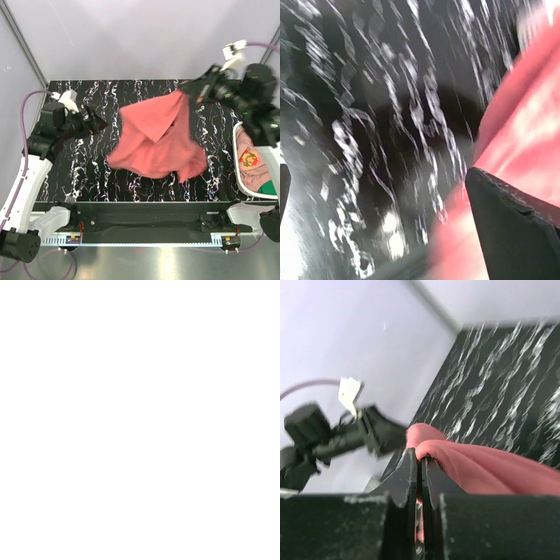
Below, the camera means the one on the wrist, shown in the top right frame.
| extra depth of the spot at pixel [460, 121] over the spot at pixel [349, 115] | 13.1 cm. |
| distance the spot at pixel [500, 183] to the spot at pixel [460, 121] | 44.6 cm. |
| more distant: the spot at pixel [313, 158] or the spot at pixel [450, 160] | The spot at pixel [450, 160]. |
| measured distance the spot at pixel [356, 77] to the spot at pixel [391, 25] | 11.0 cm. |
